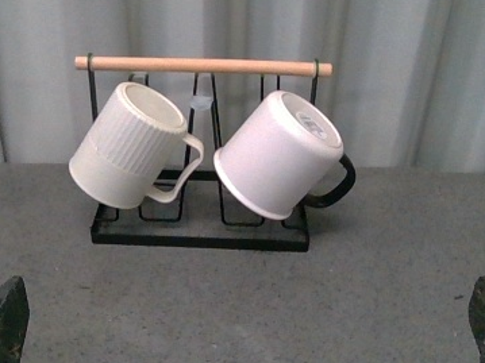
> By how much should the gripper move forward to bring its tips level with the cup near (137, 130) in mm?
350
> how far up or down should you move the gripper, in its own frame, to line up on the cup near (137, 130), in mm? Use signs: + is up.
-137
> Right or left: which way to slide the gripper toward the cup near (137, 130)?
left
